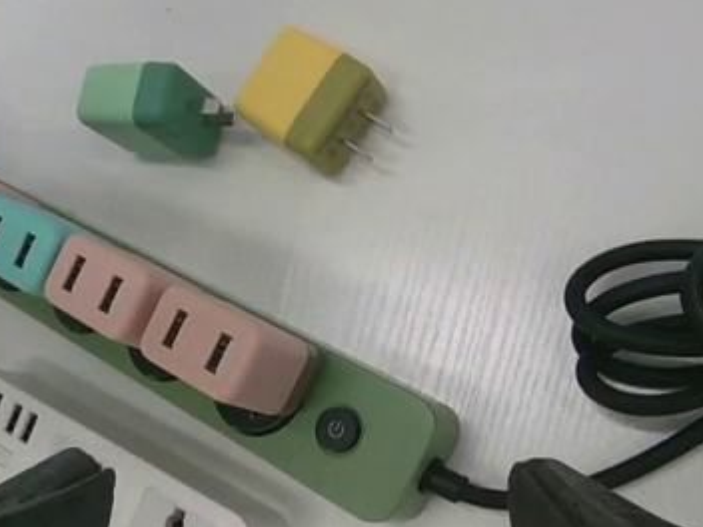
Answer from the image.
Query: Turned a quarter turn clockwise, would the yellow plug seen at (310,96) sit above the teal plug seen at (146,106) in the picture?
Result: No
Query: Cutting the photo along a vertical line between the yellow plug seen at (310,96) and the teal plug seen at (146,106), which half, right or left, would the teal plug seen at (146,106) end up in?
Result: Left
